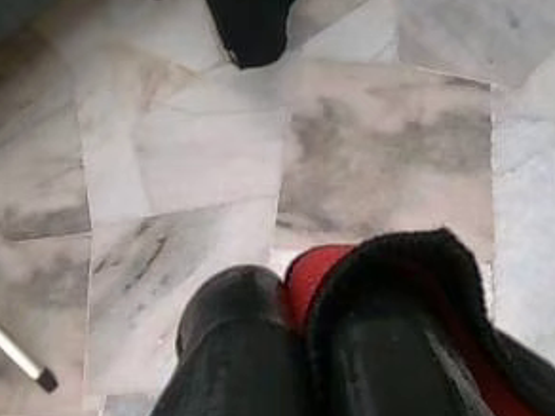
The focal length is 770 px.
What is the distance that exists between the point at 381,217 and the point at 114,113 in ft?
1.830

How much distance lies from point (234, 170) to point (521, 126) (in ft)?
1.336

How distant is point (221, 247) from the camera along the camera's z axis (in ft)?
3.625

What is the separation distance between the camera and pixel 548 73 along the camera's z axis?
3.496 ft

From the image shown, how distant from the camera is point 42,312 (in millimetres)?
1171

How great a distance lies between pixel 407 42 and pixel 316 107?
0.164 m

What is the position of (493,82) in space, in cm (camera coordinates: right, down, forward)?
(29.0, -16.8, 108.5)

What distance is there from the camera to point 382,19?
48.06 inches

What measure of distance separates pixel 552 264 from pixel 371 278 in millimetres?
905

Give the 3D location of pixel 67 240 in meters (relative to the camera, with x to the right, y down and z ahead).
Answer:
(-0.348, 0.054, 1.233)

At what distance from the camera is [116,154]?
1.288 m

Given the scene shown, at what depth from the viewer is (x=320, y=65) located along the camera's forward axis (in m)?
1.219

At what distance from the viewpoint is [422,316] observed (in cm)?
7.4

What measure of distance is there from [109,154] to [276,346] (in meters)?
1.266

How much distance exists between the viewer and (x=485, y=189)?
3.294 feet

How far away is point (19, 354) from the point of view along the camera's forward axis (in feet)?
3.475

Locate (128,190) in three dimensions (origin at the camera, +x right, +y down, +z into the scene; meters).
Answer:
(-0.246, -0.026, 1.236)

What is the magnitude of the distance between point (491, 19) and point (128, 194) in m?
0.605
